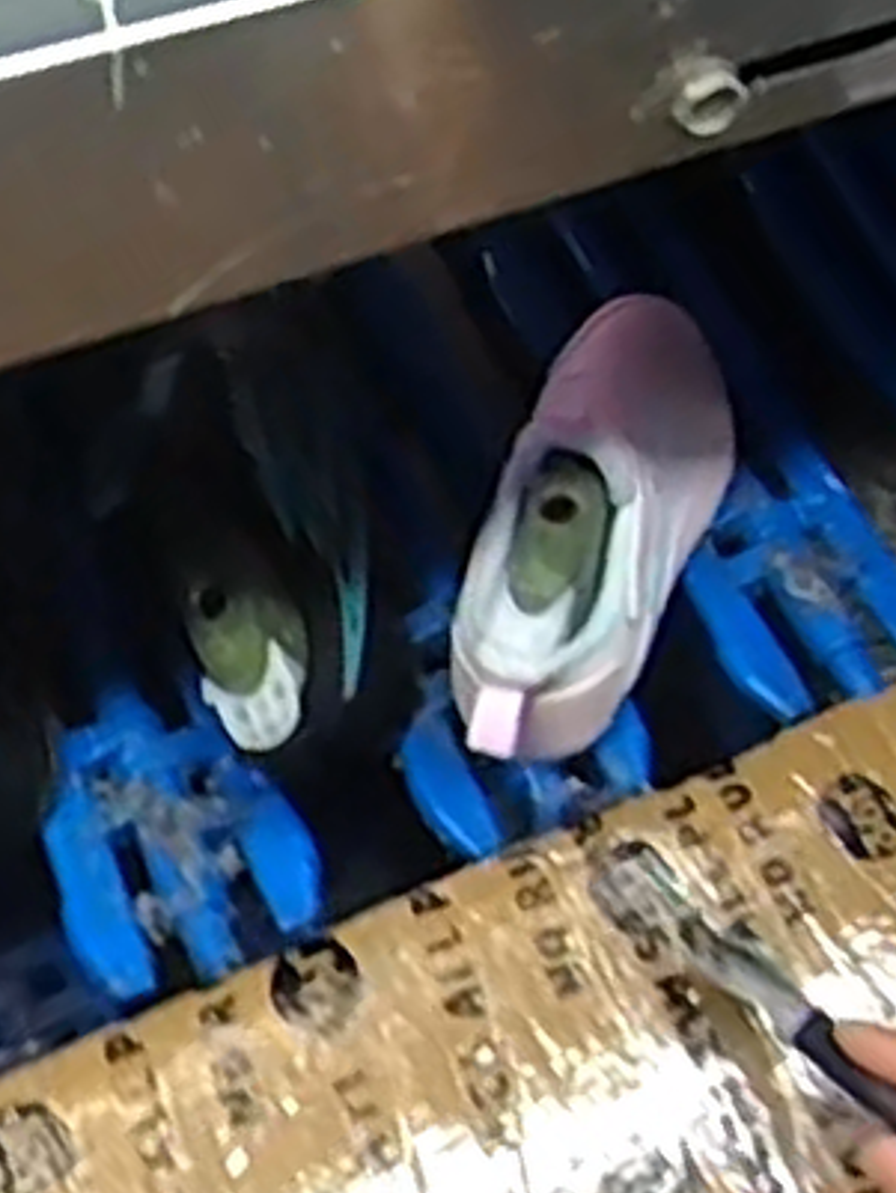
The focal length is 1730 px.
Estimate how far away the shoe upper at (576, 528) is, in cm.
68.3
